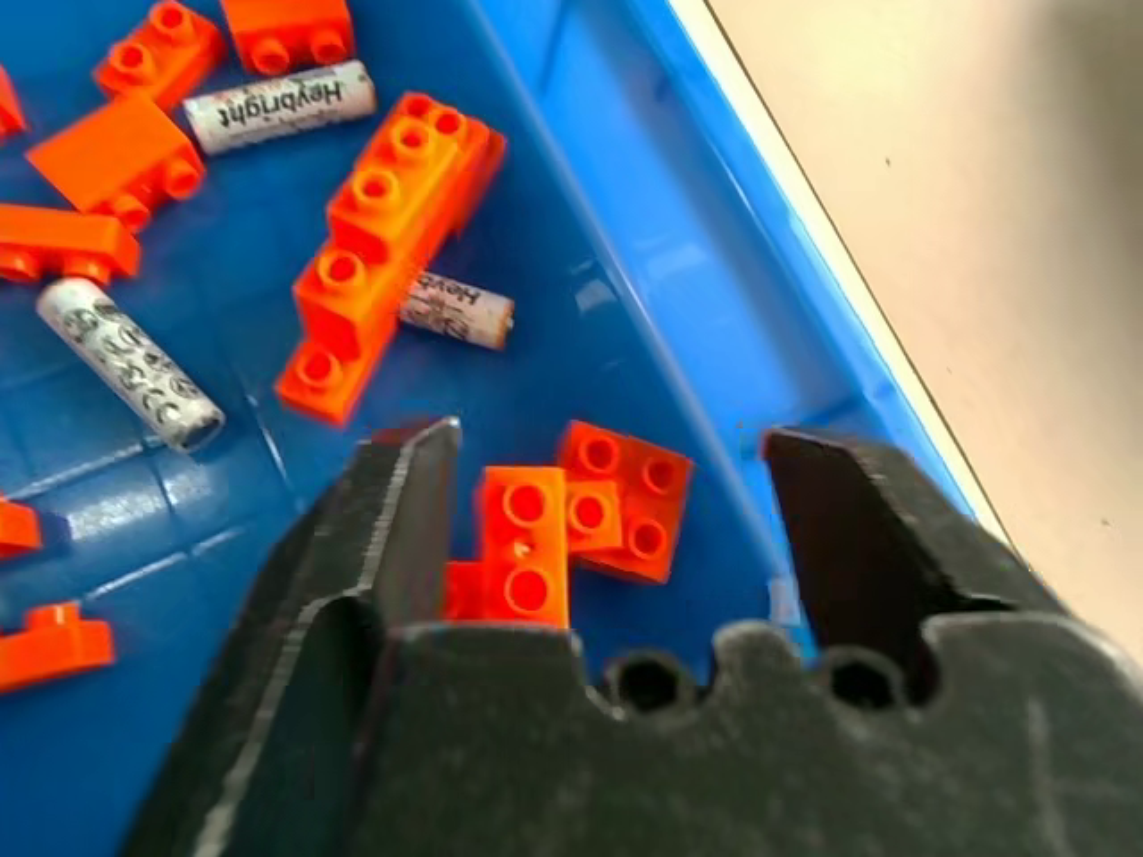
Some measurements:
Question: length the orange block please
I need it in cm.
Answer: Around 8.3cm

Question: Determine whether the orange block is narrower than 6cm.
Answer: Yes

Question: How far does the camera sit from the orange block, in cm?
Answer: Around 15.7cm

